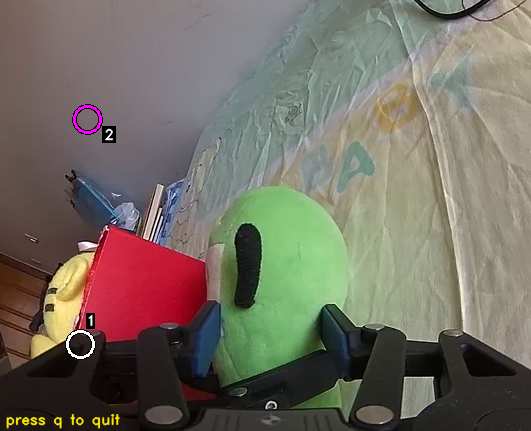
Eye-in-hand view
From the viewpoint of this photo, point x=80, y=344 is 0.077 m away.
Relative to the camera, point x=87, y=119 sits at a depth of 0.790 m.
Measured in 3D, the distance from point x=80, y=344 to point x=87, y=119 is 0.858 m.
